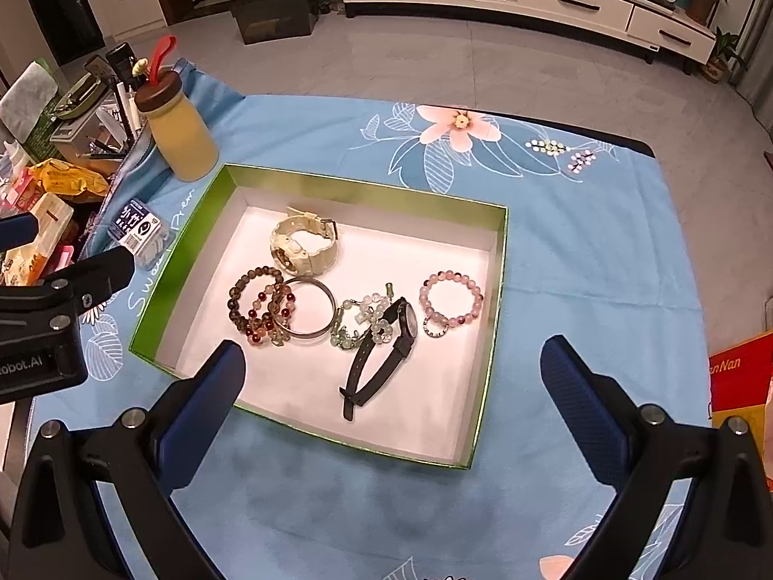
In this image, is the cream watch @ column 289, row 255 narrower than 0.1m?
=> yes
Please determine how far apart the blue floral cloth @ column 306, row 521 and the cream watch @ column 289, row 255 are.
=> The estimated distance from the cream watch @ column 289, row 255 to the blue floral cloth @ column 306, row 521 is 0.236m.
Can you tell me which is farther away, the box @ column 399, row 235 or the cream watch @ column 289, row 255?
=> Looking at the box @ column 399, row 235 and the cream watch @ column 289, row 255, the one further back is the box.
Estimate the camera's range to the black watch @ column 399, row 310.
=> The black watch @ column 399, row 310 sits 0.289m from the camera.
